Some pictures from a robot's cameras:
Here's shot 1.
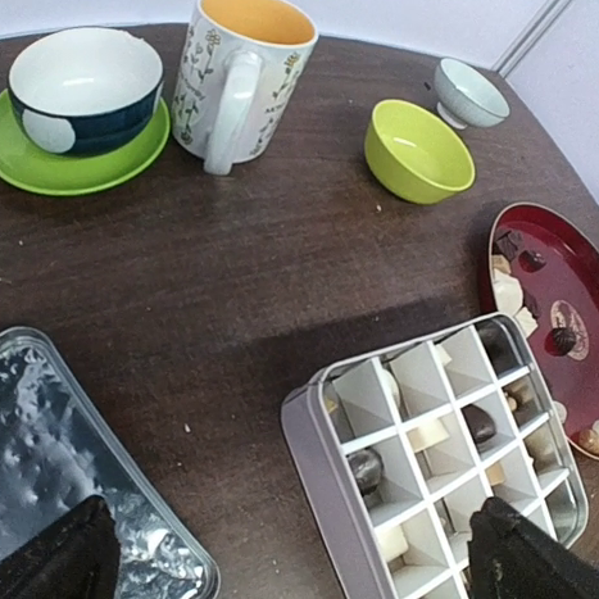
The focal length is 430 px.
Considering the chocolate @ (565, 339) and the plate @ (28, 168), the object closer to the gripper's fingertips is the plate.
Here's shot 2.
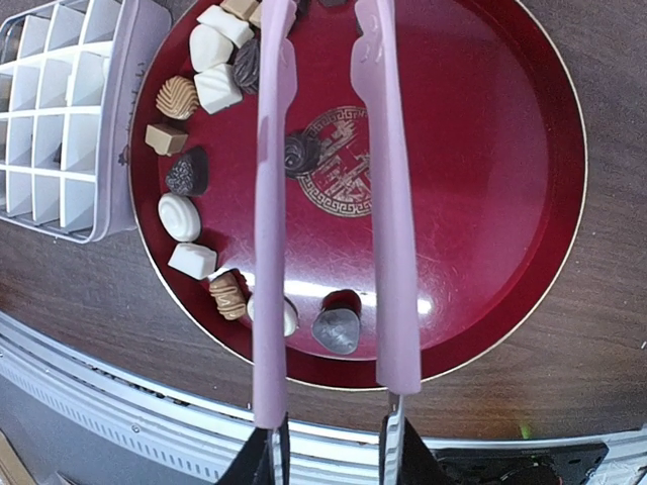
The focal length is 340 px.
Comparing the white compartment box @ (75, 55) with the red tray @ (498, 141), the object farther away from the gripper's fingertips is the white compartment box.
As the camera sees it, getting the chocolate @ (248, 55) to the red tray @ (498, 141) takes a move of 15.8cm to the right, 5.0cm down and 0.8cm forward.
